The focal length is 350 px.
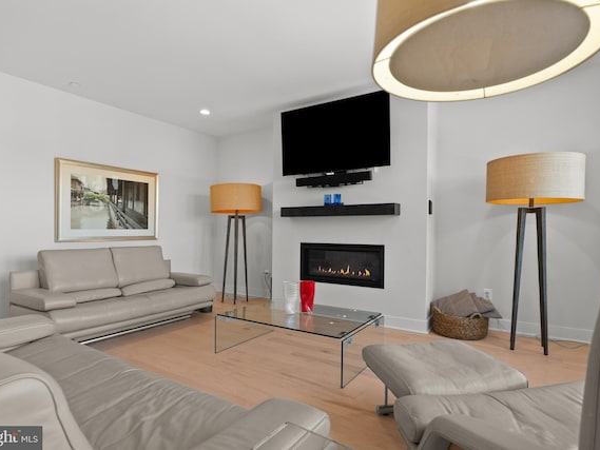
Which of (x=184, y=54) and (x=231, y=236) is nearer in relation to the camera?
(x=184, y=54)

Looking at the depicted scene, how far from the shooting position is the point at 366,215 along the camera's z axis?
3683mm

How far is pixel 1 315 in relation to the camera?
3.39 metres

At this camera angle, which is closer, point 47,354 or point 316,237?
point 47,354

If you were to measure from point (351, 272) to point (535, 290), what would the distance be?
5.83 ft

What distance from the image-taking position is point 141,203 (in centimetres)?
456

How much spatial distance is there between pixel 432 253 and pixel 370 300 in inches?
32.7

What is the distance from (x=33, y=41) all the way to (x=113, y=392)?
2.94 metres

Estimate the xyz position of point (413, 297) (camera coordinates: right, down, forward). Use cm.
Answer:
(115, 73, 346)

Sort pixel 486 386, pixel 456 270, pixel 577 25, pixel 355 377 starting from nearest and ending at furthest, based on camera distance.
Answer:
1. pixel 577 25
2. pixel 486 386
3. pixel 355 377
4. pixel 456 270

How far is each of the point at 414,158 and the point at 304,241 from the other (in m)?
1.58

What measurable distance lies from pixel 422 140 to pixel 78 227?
12.6 ft

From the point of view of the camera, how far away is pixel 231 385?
2.24 m

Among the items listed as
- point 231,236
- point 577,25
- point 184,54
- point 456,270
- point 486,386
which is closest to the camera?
point 577,25

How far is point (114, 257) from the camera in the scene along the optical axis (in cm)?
374

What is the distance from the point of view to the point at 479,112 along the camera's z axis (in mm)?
3523

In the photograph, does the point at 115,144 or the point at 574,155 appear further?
the point at 115,144

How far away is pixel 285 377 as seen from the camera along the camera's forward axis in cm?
237

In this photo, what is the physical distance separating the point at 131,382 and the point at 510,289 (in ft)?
11.1

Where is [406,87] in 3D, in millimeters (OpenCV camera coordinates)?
(396, -509, 1274)

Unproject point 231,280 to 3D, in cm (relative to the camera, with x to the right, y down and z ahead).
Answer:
(-108, 88, 548)

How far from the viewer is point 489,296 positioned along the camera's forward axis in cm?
347

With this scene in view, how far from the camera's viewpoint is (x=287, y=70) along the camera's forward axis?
129 inches
